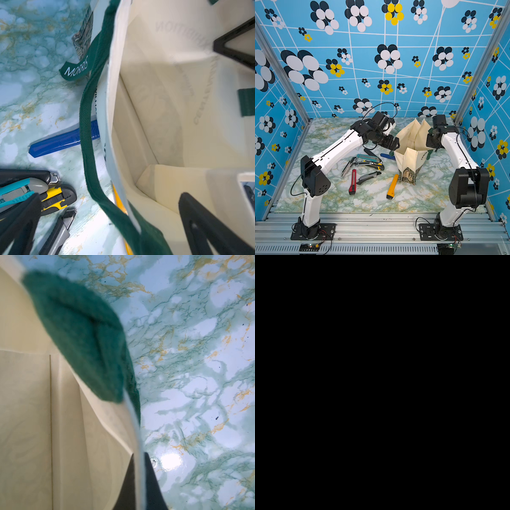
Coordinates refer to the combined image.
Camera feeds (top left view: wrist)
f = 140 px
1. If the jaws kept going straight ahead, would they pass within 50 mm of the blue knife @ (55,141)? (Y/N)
N
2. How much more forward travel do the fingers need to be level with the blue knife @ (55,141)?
161 mm
